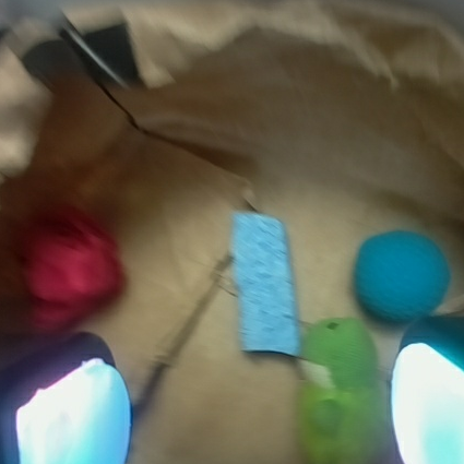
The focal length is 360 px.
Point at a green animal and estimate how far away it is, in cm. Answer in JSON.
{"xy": [344, 424], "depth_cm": 13.2}
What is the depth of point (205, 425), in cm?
17.2
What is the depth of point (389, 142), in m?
0.167
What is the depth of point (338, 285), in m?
0.183
